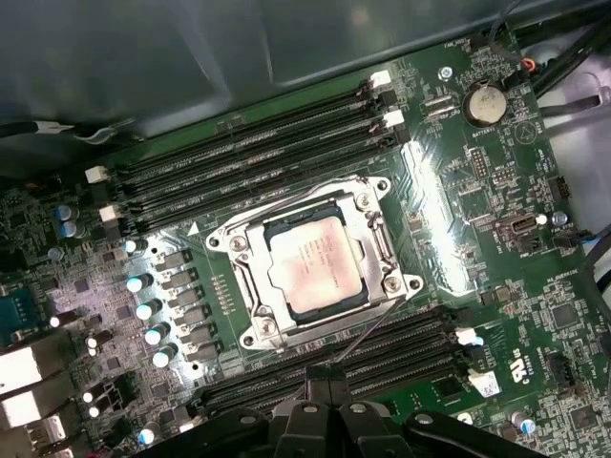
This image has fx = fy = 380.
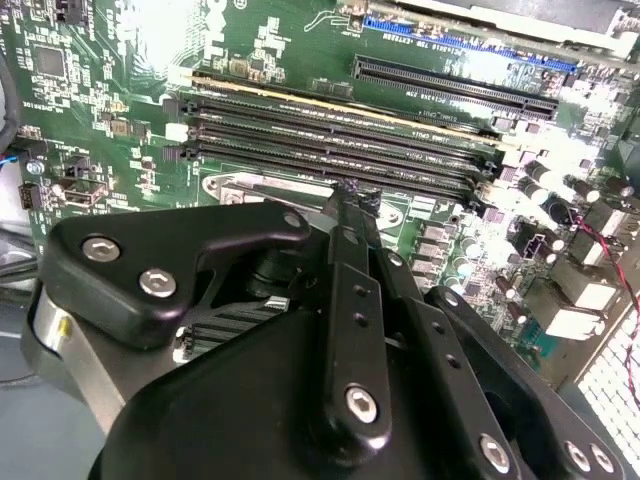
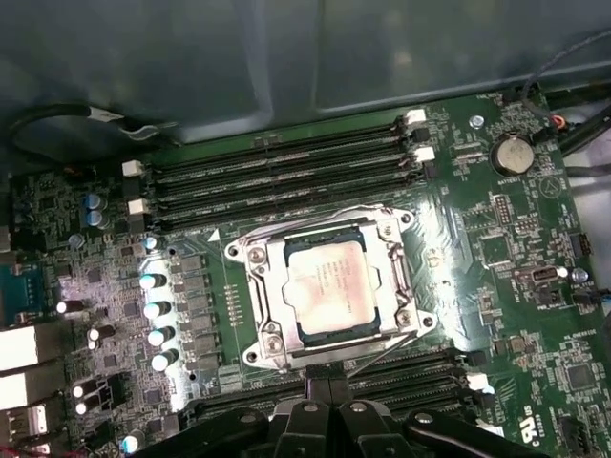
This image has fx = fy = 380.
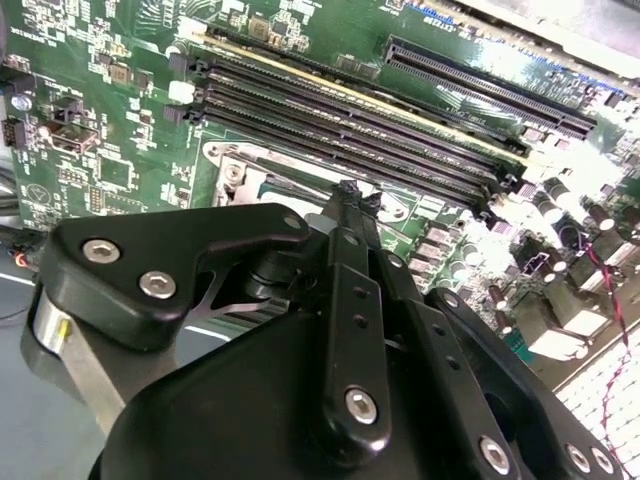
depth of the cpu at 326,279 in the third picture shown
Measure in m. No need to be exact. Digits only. 0.19
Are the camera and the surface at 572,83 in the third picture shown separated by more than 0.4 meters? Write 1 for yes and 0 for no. 0
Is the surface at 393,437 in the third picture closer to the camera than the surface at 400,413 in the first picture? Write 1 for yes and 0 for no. 1
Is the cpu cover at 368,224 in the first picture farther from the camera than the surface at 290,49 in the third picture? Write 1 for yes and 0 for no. 1
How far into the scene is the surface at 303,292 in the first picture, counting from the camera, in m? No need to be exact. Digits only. 0.20
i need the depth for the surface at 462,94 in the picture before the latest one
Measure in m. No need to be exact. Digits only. 0.21
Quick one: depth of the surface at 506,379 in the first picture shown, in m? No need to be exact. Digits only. 0.21
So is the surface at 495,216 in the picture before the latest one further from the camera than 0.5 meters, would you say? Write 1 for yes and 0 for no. 0
